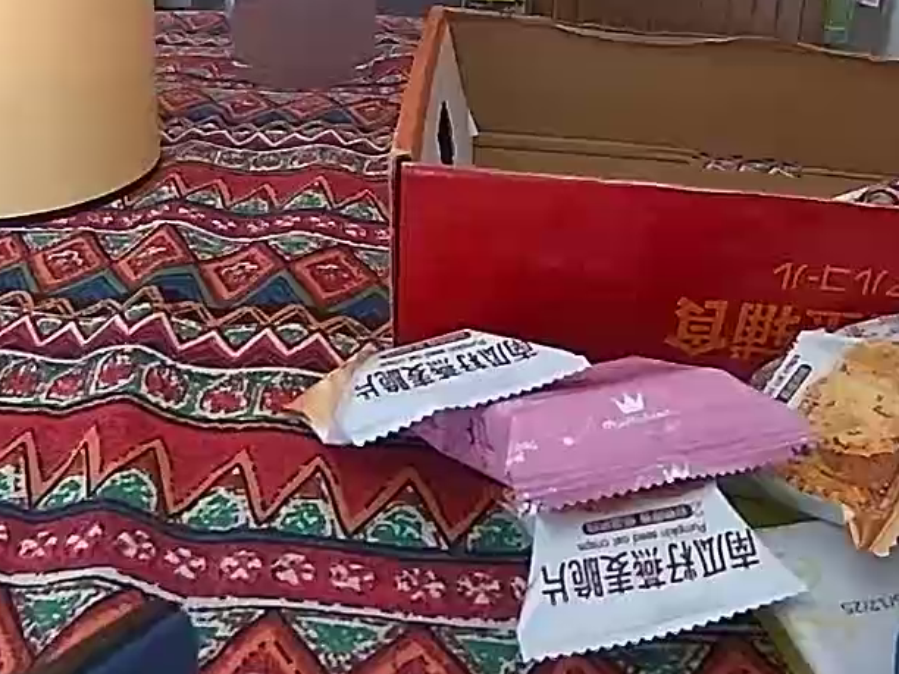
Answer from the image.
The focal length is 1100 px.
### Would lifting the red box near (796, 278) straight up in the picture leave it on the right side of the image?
Yes.

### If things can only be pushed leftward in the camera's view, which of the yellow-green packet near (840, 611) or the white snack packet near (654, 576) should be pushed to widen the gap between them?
The white snack packet.

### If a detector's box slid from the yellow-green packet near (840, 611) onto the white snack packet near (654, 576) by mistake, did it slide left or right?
Left.

